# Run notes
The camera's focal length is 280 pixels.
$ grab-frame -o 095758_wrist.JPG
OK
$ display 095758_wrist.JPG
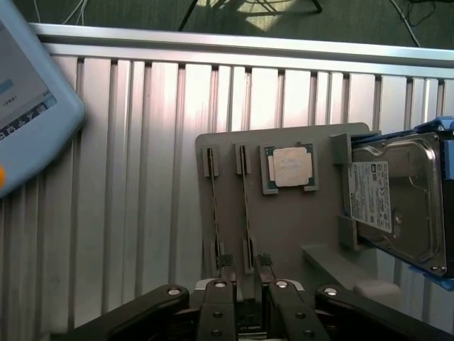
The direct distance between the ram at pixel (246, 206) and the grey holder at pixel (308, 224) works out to 0.082 m.
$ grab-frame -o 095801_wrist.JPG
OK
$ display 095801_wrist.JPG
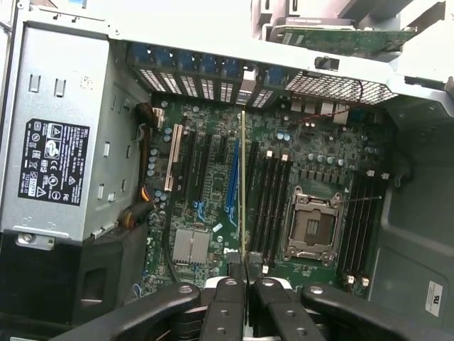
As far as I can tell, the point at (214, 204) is 0.373 m from the camera.
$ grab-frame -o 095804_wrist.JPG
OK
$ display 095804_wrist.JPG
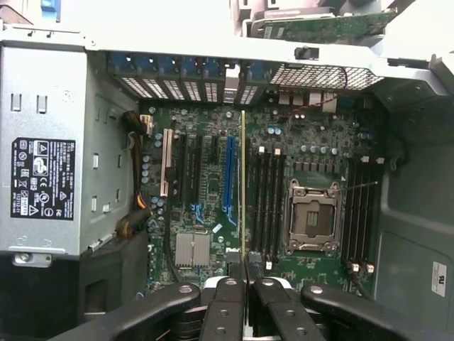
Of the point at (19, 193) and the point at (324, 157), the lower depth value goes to the point at (19, 193).
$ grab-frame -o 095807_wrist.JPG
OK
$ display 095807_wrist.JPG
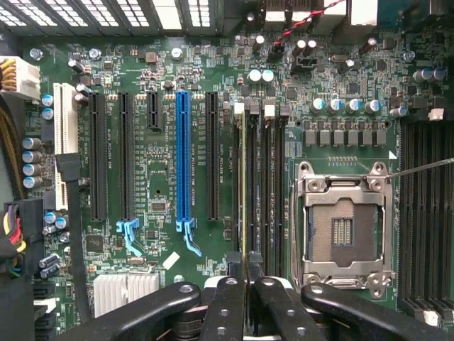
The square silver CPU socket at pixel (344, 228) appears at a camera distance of 0.209 m.
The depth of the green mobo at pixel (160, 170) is 0.207 m.
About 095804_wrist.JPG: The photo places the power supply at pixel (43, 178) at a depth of 0.221 m.
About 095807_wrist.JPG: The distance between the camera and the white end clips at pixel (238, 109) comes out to 0.188 m.
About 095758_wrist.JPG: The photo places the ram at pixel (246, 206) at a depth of 0.307 m.
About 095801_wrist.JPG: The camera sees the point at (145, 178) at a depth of 0.369 m.
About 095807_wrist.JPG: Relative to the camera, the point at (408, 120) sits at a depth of 0.201 m.
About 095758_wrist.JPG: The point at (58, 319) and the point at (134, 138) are 0.235 m apart.
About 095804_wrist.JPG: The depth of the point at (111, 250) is 0.254 m.
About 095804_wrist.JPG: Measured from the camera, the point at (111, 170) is 0.288 m away.
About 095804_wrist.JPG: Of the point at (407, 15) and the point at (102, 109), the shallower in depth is the point at (102, 109).
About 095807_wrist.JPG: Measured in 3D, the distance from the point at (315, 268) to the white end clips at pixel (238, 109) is 0.129 m.
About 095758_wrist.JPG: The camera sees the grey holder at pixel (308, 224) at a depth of 0.330 m.
